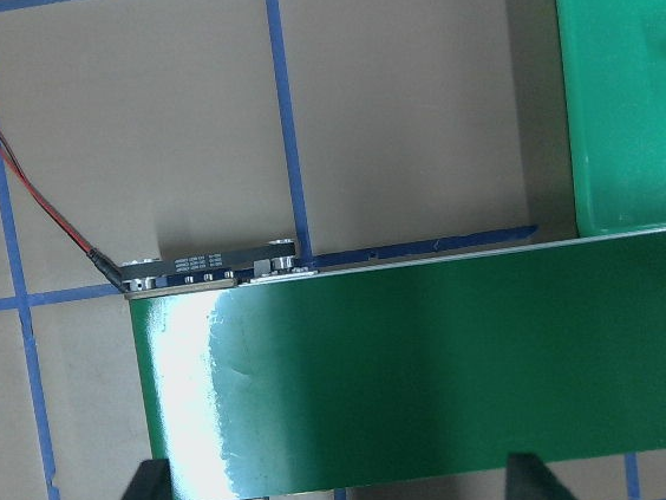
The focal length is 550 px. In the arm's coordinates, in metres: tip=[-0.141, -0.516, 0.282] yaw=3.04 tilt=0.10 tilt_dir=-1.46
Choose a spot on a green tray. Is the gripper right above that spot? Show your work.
Green tray: pixel (612, 26)
Going straight down, the gripper lands at: (318, 348)
Offset right in the image ≈ 0.237 m
Offset up in the image ≈ 0.239 m
Image right, in the arm's axes = (cos(yaw), sin(yaw)) = (cos(3.04), sin(3.04)) = (-0.995, 0.101)
Image up, in the arm's axes = (-sin(yaw), cos(yaw)) = (-0.101, -0.995)
Move = offset right × image right + offset up × image up = 0.237 × (-0.995, 0.101) + 0.239 × (-0.101, -0.995) = (-0.260, -0.214) m
New position = tip + move = (-0.141, -0.516) + (-0.260, -0.214) = (-0.401, -0.730) m
Distance to move = √((-0.260)² + (-0.214)²) = 0.337 m
Lined up (within 0.02 m)? 0.337 ≥ 0.02, so no
